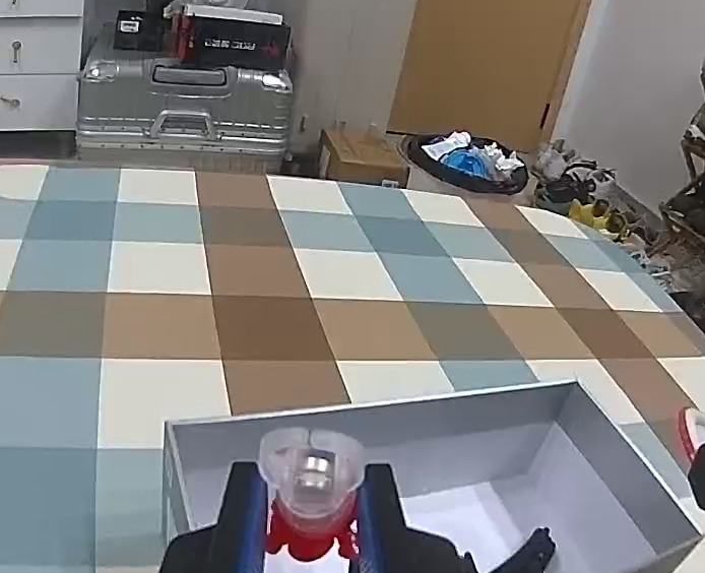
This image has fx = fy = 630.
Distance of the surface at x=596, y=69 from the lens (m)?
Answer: 2.240 meters
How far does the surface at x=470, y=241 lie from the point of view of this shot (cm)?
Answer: 52.9 centimeters
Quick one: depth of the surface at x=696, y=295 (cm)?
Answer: 153.6 centimeters
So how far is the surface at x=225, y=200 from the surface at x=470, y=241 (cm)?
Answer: 20.8 centimeters
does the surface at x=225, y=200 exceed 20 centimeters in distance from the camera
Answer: yes
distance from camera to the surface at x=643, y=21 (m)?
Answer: 1.984 meters
